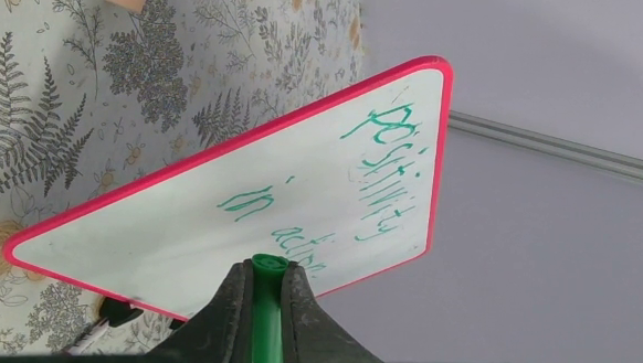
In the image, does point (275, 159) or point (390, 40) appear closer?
point (275, 159)

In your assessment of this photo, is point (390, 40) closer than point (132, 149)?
No

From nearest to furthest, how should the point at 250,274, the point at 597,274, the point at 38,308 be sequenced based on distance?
the point at 250,274 → the point at 38,308 → the point at 597,274

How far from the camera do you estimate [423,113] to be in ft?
1.03

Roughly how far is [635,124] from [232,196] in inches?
31.21

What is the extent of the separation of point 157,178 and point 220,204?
2.36 inches

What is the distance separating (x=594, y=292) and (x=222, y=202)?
0.80m

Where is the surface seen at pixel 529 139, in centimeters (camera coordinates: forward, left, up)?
(98.3, -40.5, 8.2)

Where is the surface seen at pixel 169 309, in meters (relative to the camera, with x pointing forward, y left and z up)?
(0.478, 0.159, -0.134)

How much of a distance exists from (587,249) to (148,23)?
2.827 ft

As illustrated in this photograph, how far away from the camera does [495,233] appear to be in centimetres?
94.2

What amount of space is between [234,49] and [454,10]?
1.445 feet

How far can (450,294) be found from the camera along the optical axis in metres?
0.91

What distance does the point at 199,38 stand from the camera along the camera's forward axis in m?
0.43

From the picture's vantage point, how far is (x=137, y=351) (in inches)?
1.29

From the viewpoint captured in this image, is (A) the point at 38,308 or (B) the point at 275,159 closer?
(B) the point at 275,159

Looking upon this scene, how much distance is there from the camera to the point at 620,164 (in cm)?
93.1

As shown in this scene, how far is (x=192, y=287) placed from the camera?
443mm

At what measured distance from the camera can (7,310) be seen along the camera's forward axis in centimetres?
31.2

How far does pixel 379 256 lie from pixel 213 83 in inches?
10.95

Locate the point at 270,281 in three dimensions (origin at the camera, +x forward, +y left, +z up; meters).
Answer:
(0.118, 0.013, -0.025)

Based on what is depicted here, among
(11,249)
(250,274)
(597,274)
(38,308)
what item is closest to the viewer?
(250,274)

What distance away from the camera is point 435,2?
785mm
